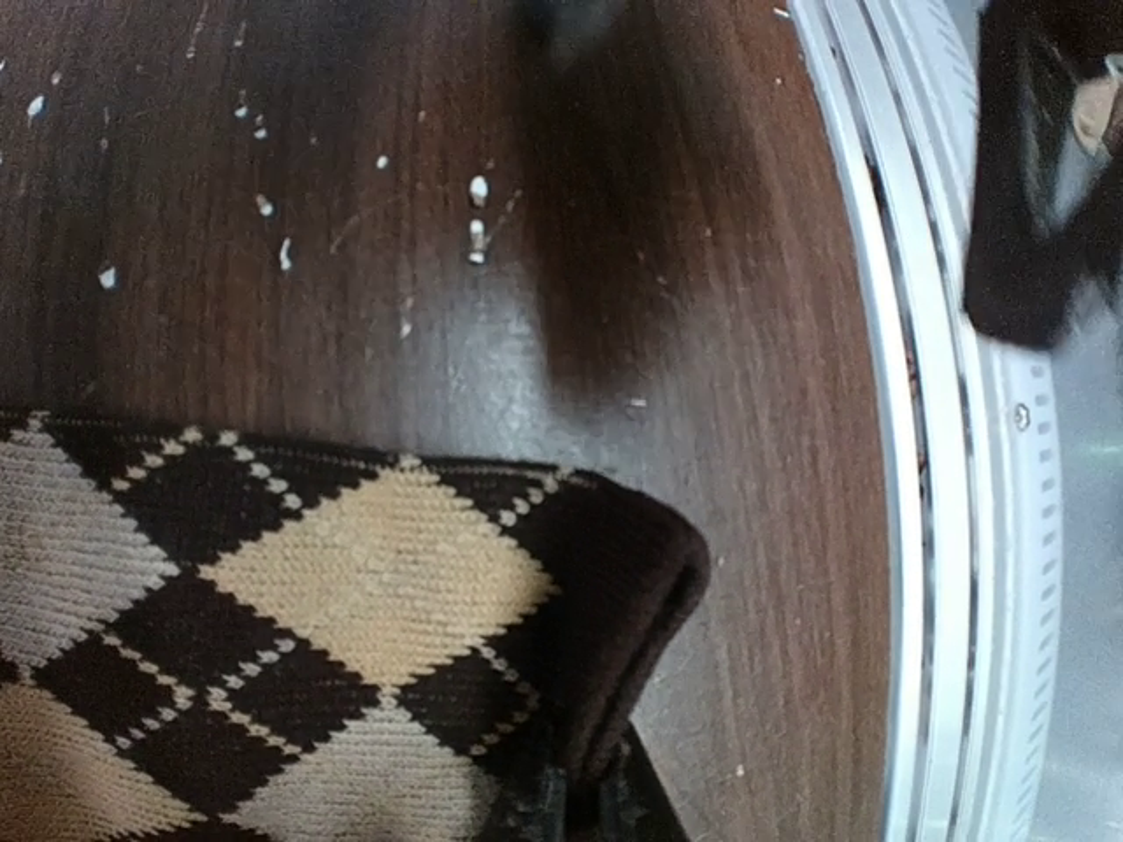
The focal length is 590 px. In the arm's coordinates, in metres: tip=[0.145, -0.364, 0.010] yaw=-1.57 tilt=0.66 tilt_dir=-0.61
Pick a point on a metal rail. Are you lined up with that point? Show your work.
Metal rail: at (948, 527)
Spot straight below the gripper: (569, 732)
Offset right in the picture: about 0.124 m
Offset up in the picture: about 0.033 m
Picture right, in the arm's axes = (cos(yaw), sin(yaw)) = (cos(-1.57), sin(-1.57)) = (0.001, -1.000)
Picture up, in the arm's axes = (-sin(yaw), cos(yaw)) = (1.000, 0.001)
Move = offset right * picture right + offset up * picture up = 0.124 * (0.001, -1.000) + 0.033 * (1.000, 0.001) = (0.033, -0.124) m
New position = tip + move = (0.145, -0.364) + (0.033, -0.124) = (0.178, -0.488) m
Distance to move = sqrt(0.033^2 + (-0.124)^2) = 0.128 m
Lined up (within 0.02 m)? 0.128 >= 0.02, so no
